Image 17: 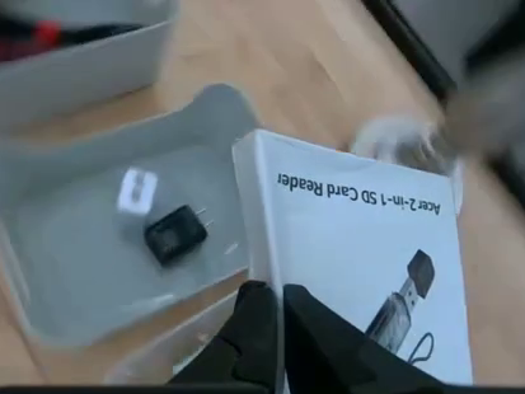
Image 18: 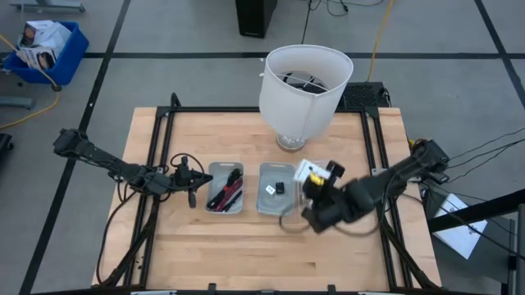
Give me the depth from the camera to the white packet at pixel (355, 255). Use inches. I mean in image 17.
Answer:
5.2 inches
